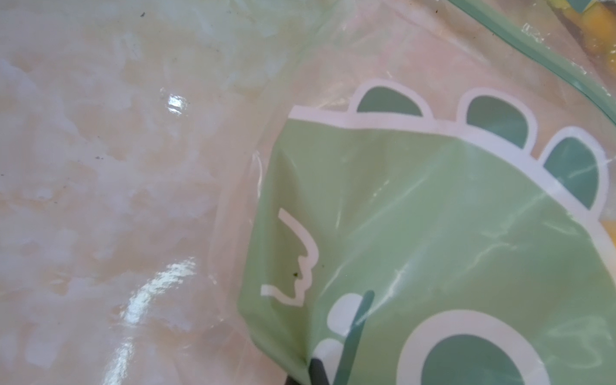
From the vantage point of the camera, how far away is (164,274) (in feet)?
0.467

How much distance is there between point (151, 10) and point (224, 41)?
1.56 inches

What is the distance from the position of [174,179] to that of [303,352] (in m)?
0.104

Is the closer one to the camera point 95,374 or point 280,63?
point 95,374

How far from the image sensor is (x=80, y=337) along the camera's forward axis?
0.128 m

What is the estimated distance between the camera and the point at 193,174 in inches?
6.09

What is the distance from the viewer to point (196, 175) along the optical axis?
0.155 meters

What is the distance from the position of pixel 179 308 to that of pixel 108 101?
0.342 ft

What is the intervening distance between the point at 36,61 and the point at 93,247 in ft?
0.293

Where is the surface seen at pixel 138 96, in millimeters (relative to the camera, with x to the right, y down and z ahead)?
(-88, -46, 154)

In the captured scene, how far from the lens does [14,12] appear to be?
145 mm

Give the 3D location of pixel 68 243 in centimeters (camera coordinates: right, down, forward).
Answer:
(-11.1, 2.2, 13.4)

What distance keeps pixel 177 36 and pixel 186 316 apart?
0.141m

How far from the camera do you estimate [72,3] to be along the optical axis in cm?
15.3

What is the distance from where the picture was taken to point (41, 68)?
14.4cm

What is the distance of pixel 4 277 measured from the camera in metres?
0.125

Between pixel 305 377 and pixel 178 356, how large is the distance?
89 mm

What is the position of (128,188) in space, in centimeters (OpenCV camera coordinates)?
(-8.9, -0.1, 14.5)

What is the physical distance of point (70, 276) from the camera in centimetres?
13.1

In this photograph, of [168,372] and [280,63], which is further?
[280,63]
